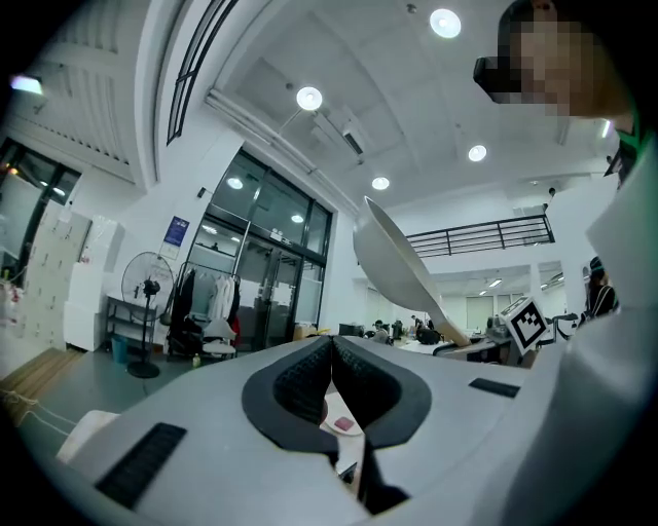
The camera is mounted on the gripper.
Need depth of pixel [457, 309] from the camera.
Answer: 19.4 feet from the camera.
What depth would a depth sensor at the camera report for pixel [441, 200]?
Answer: Pixel [441, 200] sits about 16.0 feet away.
Which one is closer to the lens, pixel [268, 167] or pixel [215, 200], in this image?
Answer: It looks like pixel [215, 200] is nearer.
Give me the range from the camera to pixel [243, 183].
Answer: About 11.2 feet.
